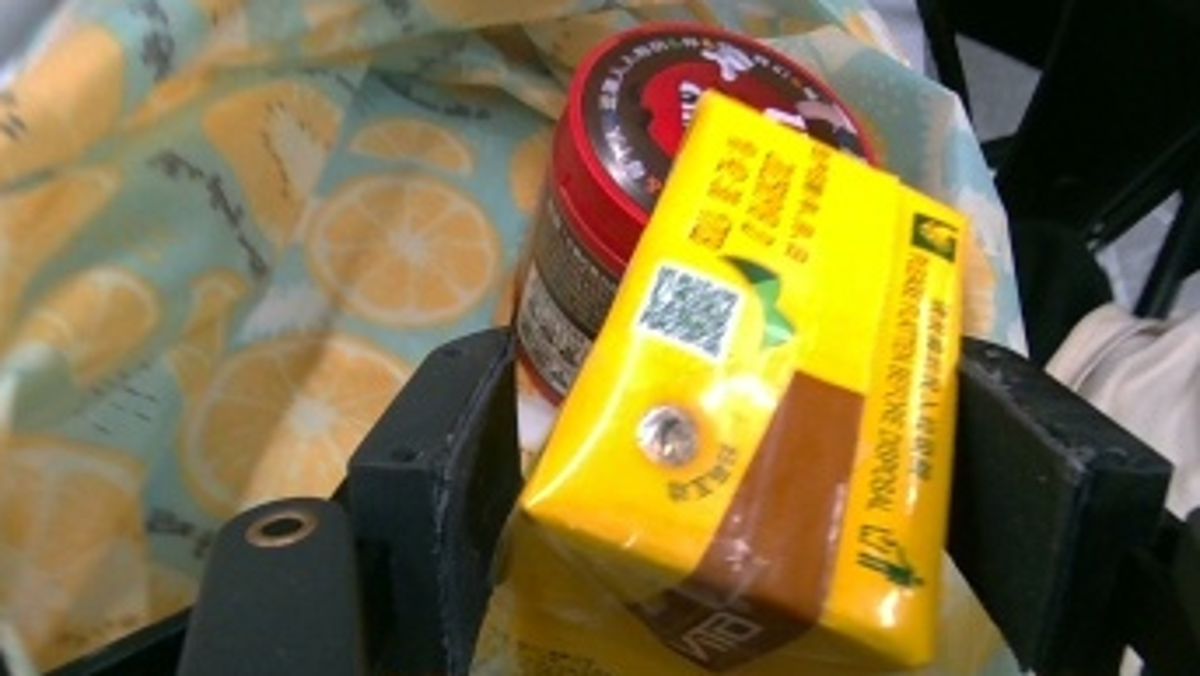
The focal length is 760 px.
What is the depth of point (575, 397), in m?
0.072
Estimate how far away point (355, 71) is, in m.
0.194
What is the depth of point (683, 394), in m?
0.074
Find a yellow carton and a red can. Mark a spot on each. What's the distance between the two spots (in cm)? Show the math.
Yellow carton: at (753, 432), depth ~ 7.4 cm
Red can: at (617, 152), depth ~ 13.5 cm
Offset across the image ~ 4.8 cm
Depth offset = 13.5 - 7.4 = 6.1 cm
Distance = sqrt(offset across the image**2 + depth offset**2) = sqrt(4.8**2 + 6.1**2) = 7.8 cm
